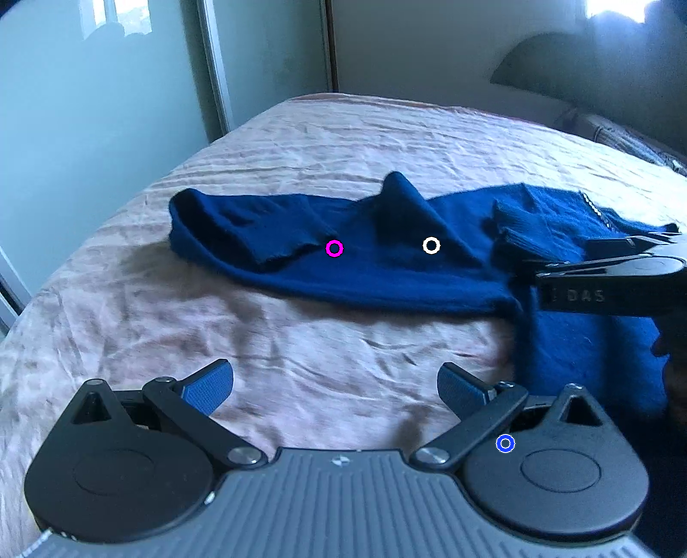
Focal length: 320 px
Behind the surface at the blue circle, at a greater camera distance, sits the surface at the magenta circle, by one hundred seventy-three millimetres.
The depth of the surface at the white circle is two hundred twenty-three millimetres.
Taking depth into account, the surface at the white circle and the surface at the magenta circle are seventy-one millimetres apart.
